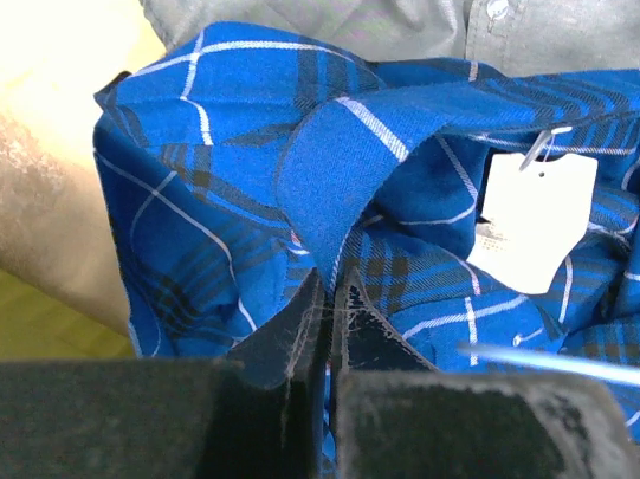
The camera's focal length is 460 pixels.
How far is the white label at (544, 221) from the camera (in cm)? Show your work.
Physical span ~ 5.3 cm
Edges: (483, 206), (586, 231)
Span in pixels = sqrt((586 - 483)**2 + (231 - 206)**2) = 106 px
Distance from the camera = focal length * physical span / span in pixels = 460 * 5.3 / 106 = 23.0 cm
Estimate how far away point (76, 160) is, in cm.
29.9
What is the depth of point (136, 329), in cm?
22.8
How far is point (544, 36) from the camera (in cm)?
25.8
